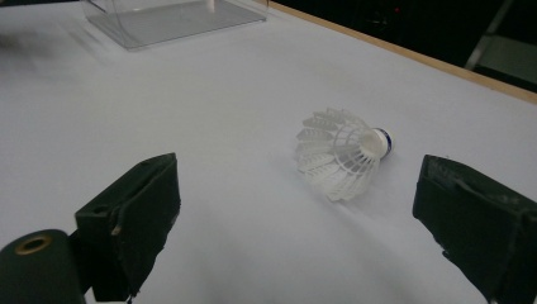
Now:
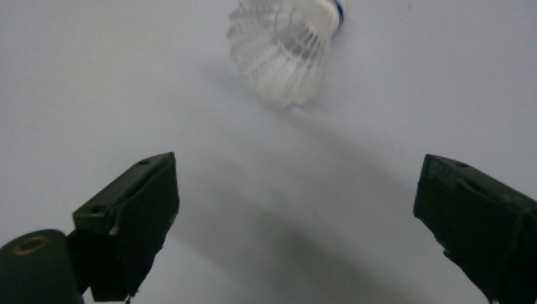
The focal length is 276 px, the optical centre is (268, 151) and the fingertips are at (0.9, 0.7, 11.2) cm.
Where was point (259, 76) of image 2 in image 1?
[314, 174]
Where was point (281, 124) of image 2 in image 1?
[327, 215]
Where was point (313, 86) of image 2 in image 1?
[360, 190]
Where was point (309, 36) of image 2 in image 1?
[360, 156]
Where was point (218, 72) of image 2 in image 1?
[282, 166]
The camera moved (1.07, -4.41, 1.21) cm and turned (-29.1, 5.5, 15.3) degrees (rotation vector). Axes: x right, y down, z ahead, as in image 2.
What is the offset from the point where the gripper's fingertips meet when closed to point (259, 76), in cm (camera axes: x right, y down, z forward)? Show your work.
Match in image 1: (314, 174)
Lens distortion: small
With the camera's turn undone = (314, 174) rotated by (29.1, -5.5, -15.3) degrees = (275, 17)
Shift in y = 17 − 76 = -59 px
Pixels from centre = 17 − 151 = -134 px
Depth = (focal length × move down − pixels from centre × move ahead) ÷ shift = (276 × (-4.41) − (-134) × 1.21) ÷ (-59) = (-1217.16 − (-162.14)) ÷ (-59) = -1055.02 ÷ (-59) = 17.9 cm
Right of the camera = (x − centre x) × depth ÷ focal length = (259 − 268) × 17.9 ÷ 276 = -0.6 cm
Down from the camera = (y − centre y) × depth ÷ focal length = (76 − 151) × 17.9 ÷ 276 = -4.9 cm
From the fingertips = (right, down, depth) − fingertips = (-0.6, -4.9, 17.9) − (0.9, 0.7, 11.2) = (-1.5, -5.6, 6.7) cm
Would closing now pinch that exact spot? no
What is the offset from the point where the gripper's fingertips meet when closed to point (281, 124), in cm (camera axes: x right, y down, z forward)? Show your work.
Match in image 1: (327, 215)
Lens distortion: small
With the camera's turn undone = (327, 215) rotated by (29.1, -5.5, -15.3) degrees = (296, 59)
Shift in y = 59 − 124 = -65 px
Pixels from centre = 59 − 151 = -92 px
Depth = (focal length × move down − pixels from centre × move ahead) ÷ shift = (276 × (-4.41) − (-92) × 1.21) ÷ (-65) = (-1217.16 − (-111.32)) ÷ (-65) = -1105.84 ÷ (-65) = 17.0 cm
Right of the camera = (x − centre x) × depth ÷ focal length = (281 − 268) × 17.0 ÷ 276 = 0.8 cm
Down from the camera = (y − centre y) × depth ÷ focal length = (124 − 151) × 17.0 ÷ 276 = -1.7 cm
From the fingertips = (right, down, depth) − fingertips = (0.8, -1.7, 17.0) − (0.9, 0.7, 11.2) = (-0.1, -2.4, 5.8) cm
Would closing now pinch that exact spot? no
